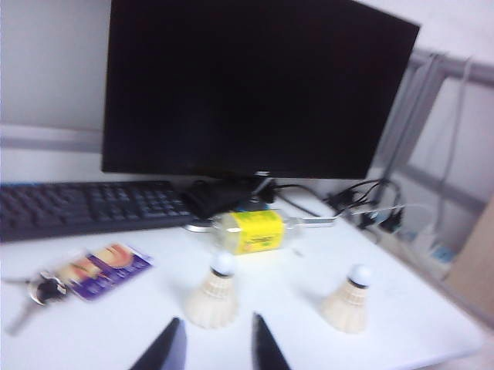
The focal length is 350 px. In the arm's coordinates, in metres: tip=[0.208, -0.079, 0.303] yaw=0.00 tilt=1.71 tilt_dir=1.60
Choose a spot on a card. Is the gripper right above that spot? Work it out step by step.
Card: pixel (104, 268)
Going straight down, the gripper lands: below the image
Offset right in the image ~ -0.136 m
Offset up in the image ~ 0.303 m
Image right, in the arm's axes = (cos(yaw), sin(yaw)) = (cos(0.00), sin(0.00)) = (1.000, 0.000)
Image up, in the arm's axes = (-sin(yaw), cos(yaw)) = (0.000, 1.000)
Move = offset right * image right + offset up * image up = -0.136 * (1.000, 0.000) + 0.303 * (0.000, 1.000) = (-0.136, 0.303) m
Target = tip + move = (0.208, -0.079) + (-0.136, 0.303) = (0.072, 0.224) m
Length of the move = sqrt((-0.136)**2 + 0.303**2) = 0.332 m
Lined up (within 0.02 m)? 0.332 >= 0.02, so no
